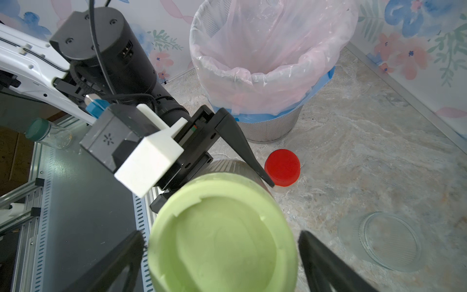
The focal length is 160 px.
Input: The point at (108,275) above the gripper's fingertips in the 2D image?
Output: No.
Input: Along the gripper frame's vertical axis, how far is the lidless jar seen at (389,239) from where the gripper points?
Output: For the arm to point straight at the lidless jar seen at (389,239), its up/down shift in the end effector's frame is 15.2 cm down.
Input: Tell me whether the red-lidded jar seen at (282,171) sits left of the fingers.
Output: no
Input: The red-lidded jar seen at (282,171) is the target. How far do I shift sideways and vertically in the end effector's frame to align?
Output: To center the red-lidded jar seen at (282,171) on the tool axis, the gripper moves 11.8 cm to the right and 10.3 cm down.
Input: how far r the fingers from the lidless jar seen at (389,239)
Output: Measured at the fingertips, my distance to the lidless jar seen at (389,239) is 32.2 cm.
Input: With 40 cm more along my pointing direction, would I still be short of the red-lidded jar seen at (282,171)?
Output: no
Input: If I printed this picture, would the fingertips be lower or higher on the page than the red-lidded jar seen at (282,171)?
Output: In the picture, the fingertips appear lower than the red-lidded jar seen at (282,171).
